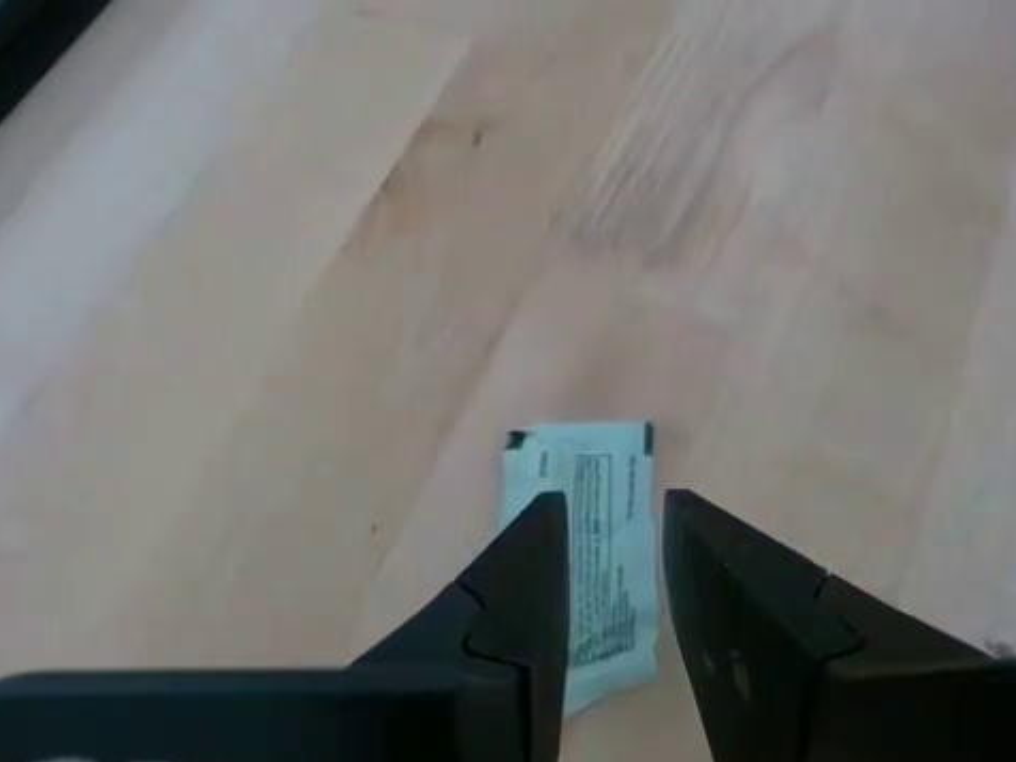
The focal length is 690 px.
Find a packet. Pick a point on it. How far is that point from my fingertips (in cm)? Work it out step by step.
Where the fingertips would meet: at (610, 512), depth ≈ 11.0 cm
Packet: at (583, 489), depth ≈ 13.3 cm
Forward = object depth - fingertip depth = 13.3 - 11.0 = 2.3 cm
Right of the fingertips ≈ -0.3 cm
Down from the fingertips ≈ 0.0 cm
Distance = √(forward² + right² + down²) = √(2.3² + (-0.3)² + 0.0²) = 2.3 cm
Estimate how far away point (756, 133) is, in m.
0.17
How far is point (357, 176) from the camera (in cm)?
16.7
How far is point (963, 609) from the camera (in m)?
0.12
